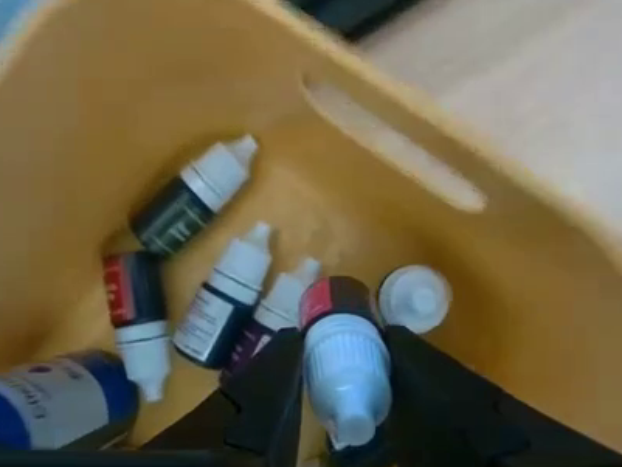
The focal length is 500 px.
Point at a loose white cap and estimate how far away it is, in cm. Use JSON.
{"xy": [414, 295], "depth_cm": 12.9}
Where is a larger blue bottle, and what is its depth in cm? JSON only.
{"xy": [13, 405], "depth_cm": 11.5}
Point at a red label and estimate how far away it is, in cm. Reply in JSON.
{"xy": [114, 290], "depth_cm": 15.6}
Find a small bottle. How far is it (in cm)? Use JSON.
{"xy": [342, 351], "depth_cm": 9.0}
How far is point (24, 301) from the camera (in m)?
0.15
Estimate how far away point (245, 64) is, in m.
0.12
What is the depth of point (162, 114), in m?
0.14
